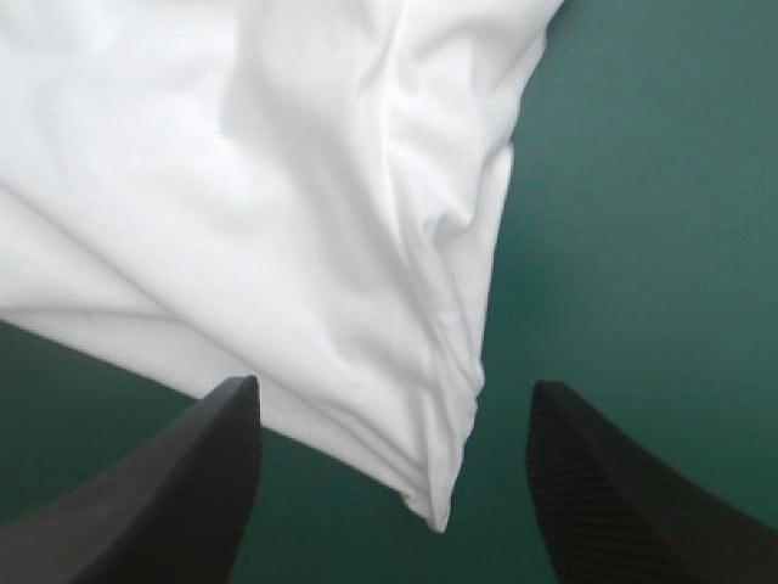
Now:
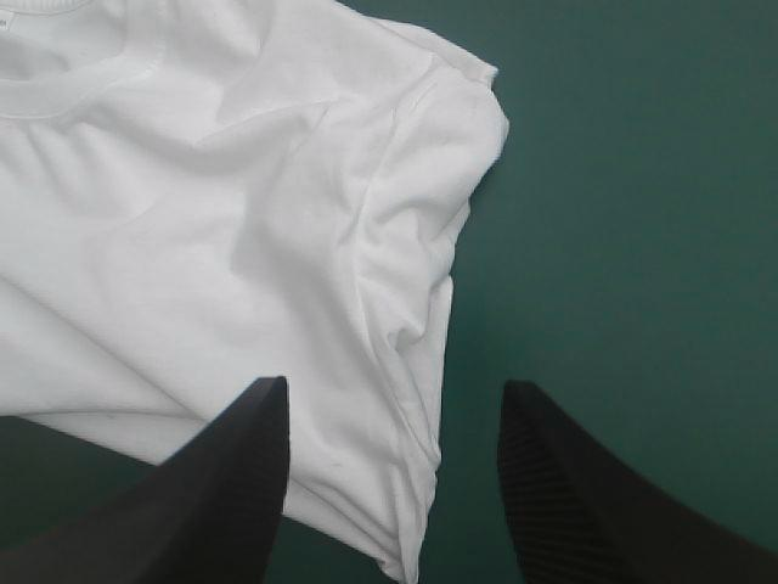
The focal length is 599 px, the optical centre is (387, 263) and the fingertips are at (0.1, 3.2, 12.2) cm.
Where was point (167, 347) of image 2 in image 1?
[144, 236]
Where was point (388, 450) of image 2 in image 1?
[418, 371]
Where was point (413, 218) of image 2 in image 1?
[467, 52]
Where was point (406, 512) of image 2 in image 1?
[437, 444]
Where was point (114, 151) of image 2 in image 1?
out of view
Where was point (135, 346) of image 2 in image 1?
[105, 234]
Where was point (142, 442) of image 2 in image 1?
[125, 348]
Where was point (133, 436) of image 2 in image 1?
[114, 340]
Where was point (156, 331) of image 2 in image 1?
[130, 216]
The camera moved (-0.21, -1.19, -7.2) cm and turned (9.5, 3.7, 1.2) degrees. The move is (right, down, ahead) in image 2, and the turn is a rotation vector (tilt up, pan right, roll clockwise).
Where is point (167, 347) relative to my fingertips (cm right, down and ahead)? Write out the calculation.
Match in image 1: (144, 236)
Lens distortion: small
Without the rotation = (144, 236) rotated by (-9.5, -3.7, -1.2) degrees = (96, 342)
Shift in x = 96 - 167 = -71 px
Pixels from centre = 96 - 387 = -291 px
Depth = (focal length · move right - pixels from centre · move ahead) / shift = (599 · (-0.21) - (-291) · (-7.2)) / (-71) = (-125.79 - 2095.2) / (-71) = -2220.99 / (-71) = 31.3 cm
Right of the camera = (x - centre x) · depth / focal length = (167 - 387) · 31.3 / 599 = -11.5 cm
Down from the camera = (y - centre y) · depth / focal length = (347 - 263) · 31.3 / 599 = 4.4 cm
Offset = (right, down, depth) - fingertips = (-11.5, 4.4, 31.3) - (0.1, 3.2, 12.2) = (-11.6, 1.2, 19.1) cm
Is that point where the fingertips would close? no
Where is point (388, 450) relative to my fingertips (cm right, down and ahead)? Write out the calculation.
Match in image 1: (418, 371)
Lens distortion: small
Without the rotation = (418, 371) rotated by (-9.5, -3.7, -1.2) degrees = (383, 477)
Shift in y = 477 - 450 = 27 px
Pixels from centre = 477 - 263 = 214 px
Depth = (focal length · move down - pixels from centre · move ahead) / shift = (599 · (-1.19) - 214 · (-7.2)) / 27 = (-712.81 - (-1540.8)) / 27 = 827.99 / 27 = 30.7 cm
Right of the camera = (x - centre x) · depth / focal length = (388 - 387) · 30.7 / 599 = 0.1 cm
Down from the camera = (y - centre y) · depth / focal length = (450 - 263) · 30.7 / 599 = 9.6 cm
Offset = (right, down, depth) - fingertips = (0.1, 9.6, 30.7) - (0.1, 3.2, 12.2) = (0.0, 6.4, 18.5) cm
Is that point where the fingertips would close? no
